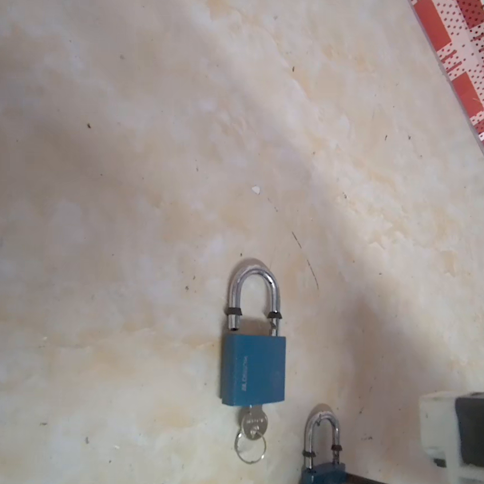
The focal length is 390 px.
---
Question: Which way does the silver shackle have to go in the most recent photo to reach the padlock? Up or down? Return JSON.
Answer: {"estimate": "down"}

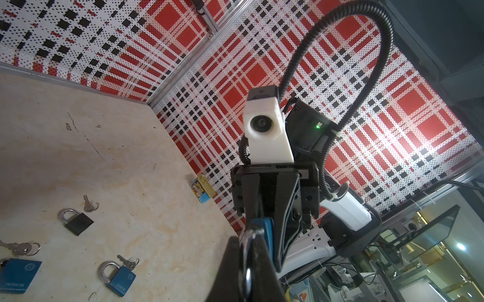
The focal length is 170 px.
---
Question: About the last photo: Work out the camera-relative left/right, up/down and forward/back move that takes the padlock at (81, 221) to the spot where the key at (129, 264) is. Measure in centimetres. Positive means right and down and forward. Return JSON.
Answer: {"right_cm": 7.4, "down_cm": 9.7, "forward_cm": 3.0}

